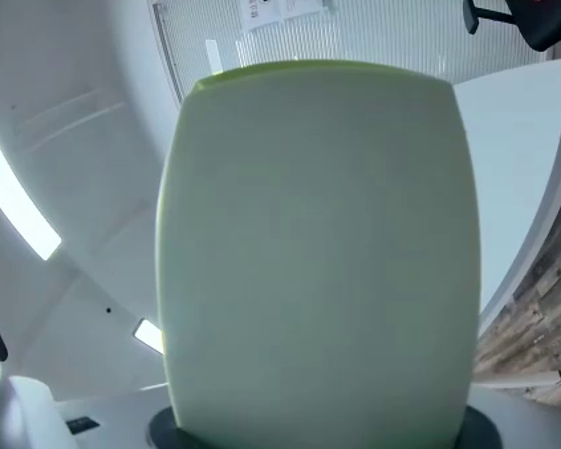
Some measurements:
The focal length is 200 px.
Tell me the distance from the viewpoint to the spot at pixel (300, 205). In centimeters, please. 7.2 centimeters
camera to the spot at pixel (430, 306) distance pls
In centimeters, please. 5.5 centimeters
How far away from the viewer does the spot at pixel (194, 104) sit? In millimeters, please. 92 millimeters
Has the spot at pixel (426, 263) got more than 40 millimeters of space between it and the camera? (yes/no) yes
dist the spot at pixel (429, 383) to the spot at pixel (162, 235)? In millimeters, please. 128 millimeters
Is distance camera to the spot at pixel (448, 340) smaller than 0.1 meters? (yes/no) yes
